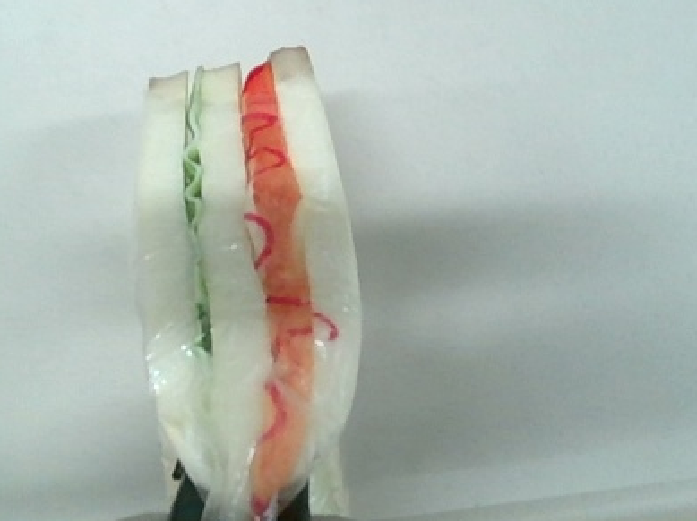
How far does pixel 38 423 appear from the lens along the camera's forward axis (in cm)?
26.5

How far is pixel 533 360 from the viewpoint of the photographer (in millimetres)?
291

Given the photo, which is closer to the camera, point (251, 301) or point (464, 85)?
point (251, 301)

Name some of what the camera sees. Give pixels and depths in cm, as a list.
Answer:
- tray [586, 183]: 27.7 cm
- sandwich [242, 308]: 13.8 cm

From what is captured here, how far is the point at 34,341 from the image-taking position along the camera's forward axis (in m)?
0.258

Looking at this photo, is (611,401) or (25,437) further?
(611,401)

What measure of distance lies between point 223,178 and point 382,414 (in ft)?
0.534

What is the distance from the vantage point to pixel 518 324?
0.286 metres

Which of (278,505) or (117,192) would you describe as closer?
(278,505)

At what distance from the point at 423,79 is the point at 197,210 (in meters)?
0.139

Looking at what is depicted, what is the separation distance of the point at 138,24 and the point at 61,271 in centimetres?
9.4

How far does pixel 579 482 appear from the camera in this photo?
30.7 cm

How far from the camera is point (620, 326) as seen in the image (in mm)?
293

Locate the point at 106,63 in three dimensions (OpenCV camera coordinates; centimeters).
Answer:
(-8.6, -7.0, 24.0)

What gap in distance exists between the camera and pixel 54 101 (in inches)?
9.44

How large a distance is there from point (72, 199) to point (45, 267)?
28mm

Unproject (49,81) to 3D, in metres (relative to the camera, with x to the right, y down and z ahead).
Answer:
(-0.106, -0.063, 0.238)

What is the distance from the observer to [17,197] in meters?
0.245
